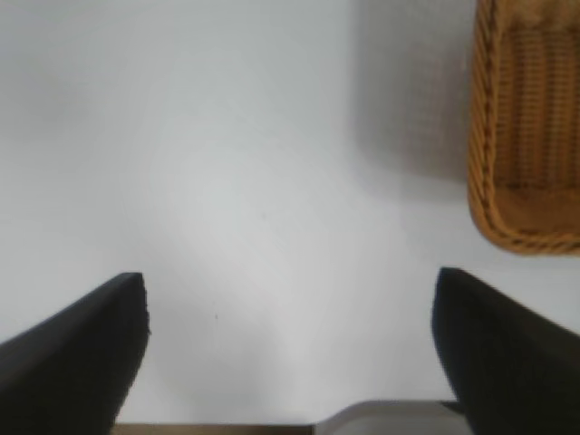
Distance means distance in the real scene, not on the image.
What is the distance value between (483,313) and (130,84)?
1.089 feet

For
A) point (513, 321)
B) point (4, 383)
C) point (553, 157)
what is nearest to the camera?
point (4, 383)

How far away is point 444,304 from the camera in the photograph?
4.61 inches

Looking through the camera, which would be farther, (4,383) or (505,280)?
(505,280)

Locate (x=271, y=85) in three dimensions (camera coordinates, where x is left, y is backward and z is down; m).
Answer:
(0.019, -0.363, -0.093)

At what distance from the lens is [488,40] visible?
27.8cm

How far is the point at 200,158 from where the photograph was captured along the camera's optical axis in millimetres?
368

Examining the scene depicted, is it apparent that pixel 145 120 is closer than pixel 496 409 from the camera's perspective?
No

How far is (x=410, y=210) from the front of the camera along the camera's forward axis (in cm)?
37.6

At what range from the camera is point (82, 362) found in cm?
9.0

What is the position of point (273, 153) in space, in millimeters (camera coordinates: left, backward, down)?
(18, -369, -41)

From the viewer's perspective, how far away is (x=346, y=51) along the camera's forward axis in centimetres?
36.0

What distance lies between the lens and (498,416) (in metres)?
0.09

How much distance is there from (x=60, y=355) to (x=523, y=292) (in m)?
0.38

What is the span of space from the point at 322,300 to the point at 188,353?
11.8 cm

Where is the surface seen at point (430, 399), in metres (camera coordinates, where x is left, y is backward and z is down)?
(-0.113, -0.394, 0.162)

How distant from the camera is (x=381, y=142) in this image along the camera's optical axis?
0.37 meters

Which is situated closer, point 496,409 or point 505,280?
point 496,409

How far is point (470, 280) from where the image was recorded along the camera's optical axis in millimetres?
111

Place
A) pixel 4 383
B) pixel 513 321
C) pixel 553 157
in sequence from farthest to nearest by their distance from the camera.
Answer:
pixel 553 157, pixel 513 321, pixel 4 383

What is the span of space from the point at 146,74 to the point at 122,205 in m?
0.10

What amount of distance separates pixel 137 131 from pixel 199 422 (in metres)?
0.24

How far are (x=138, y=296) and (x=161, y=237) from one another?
10.51 inches
